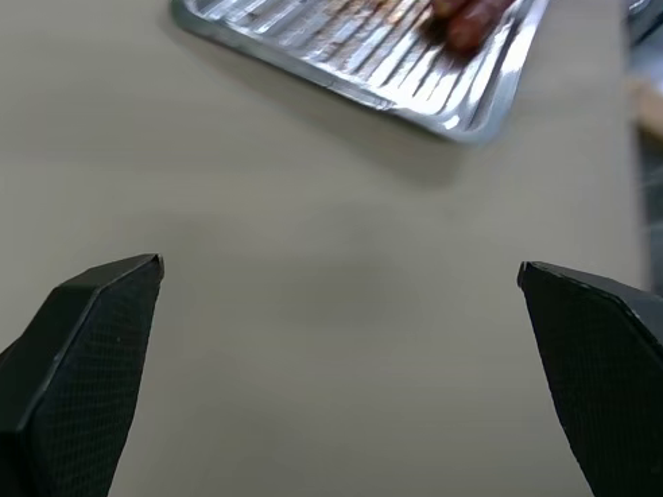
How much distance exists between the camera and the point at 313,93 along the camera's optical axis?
0.224 metres

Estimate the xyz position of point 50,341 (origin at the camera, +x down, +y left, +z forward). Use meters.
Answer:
(0.012, 0.035, 0.064)

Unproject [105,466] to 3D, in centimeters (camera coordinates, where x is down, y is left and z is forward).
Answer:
(3.0, 3.1, 7.2)

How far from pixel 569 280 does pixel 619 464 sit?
28mm

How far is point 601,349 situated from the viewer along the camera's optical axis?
0.078m

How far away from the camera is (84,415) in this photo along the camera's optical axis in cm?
6.6

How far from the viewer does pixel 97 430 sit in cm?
6.9

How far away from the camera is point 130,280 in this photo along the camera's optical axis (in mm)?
85

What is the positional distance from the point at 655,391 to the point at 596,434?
0.014 meters

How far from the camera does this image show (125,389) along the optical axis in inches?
3.10

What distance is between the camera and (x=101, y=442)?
0.070 meters

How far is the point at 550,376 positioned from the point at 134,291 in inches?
2.82

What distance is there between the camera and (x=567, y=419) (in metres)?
0.086

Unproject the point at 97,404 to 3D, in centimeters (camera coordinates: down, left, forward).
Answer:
(2.1, 3.1, 6.9)

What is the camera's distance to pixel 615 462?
73 millimetres
